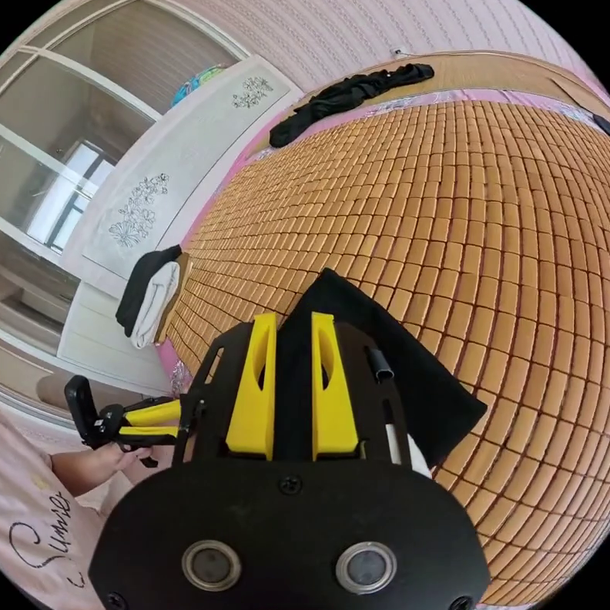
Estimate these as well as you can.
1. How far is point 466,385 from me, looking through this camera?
15.7cm
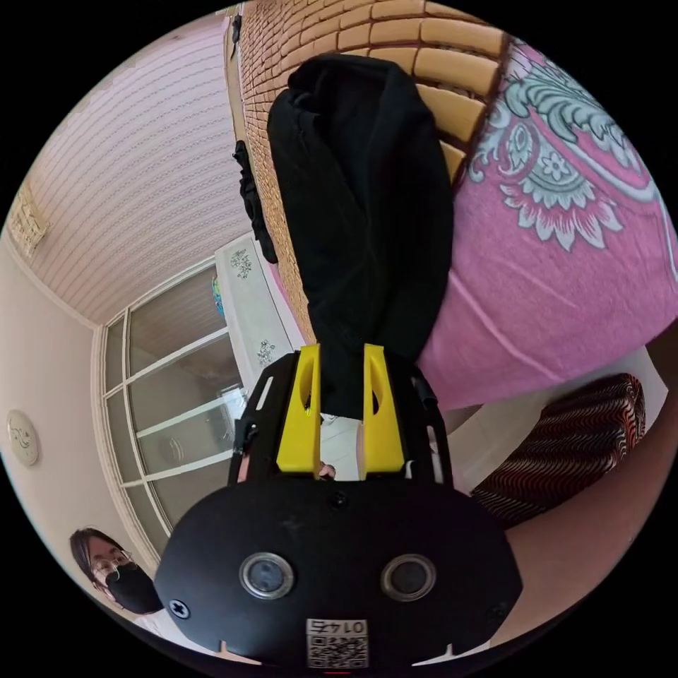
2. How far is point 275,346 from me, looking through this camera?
138.1cm
